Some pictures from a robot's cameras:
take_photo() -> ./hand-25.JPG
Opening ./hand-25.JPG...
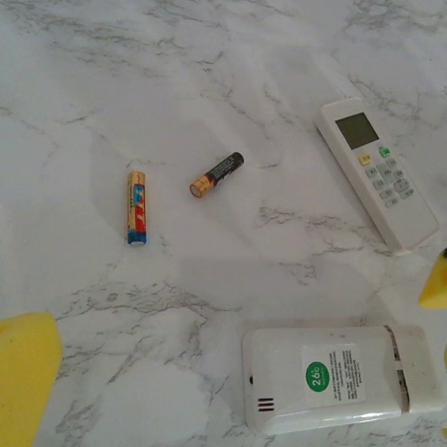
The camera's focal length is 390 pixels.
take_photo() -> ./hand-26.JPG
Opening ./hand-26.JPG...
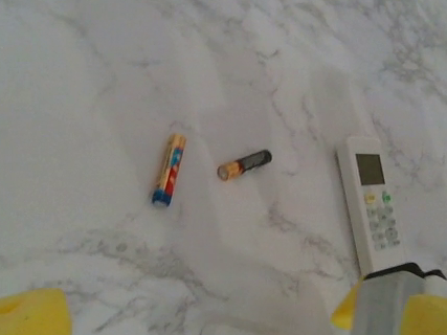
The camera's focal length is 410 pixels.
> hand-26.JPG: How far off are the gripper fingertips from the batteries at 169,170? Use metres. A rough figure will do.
0.14 metres.
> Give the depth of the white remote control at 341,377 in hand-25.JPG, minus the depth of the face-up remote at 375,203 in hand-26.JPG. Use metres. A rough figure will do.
-0.12 metres.
